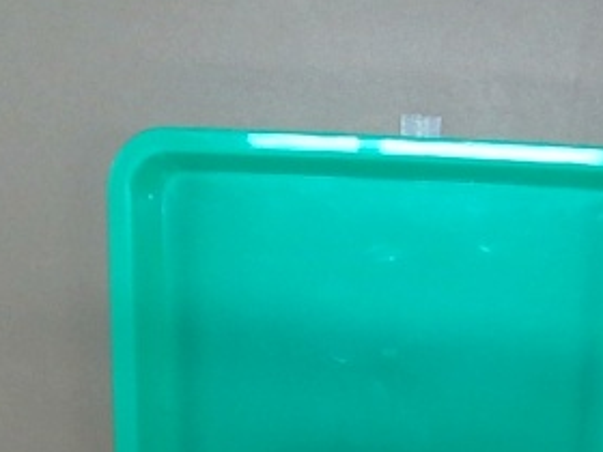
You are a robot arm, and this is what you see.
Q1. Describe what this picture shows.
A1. A shiny, empty plastic tray with a rounded corner and raised rim sits on a plain surface, with a small piece of clear material at its top edge.

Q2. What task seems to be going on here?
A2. It isn't clear, as only an empty tray is in view and nothing is being handled.

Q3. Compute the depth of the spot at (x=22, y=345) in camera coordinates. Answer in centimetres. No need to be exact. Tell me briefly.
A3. About 57 cm.

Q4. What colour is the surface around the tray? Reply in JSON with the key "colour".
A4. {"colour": "grey"}

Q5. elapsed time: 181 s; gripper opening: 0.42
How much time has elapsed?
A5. The elapsed time is 181 s.

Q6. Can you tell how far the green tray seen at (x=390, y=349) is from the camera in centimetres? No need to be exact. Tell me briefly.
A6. About 53 cm from the camera.

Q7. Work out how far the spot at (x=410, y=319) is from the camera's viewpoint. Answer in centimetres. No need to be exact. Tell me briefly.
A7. 53 cm or so.

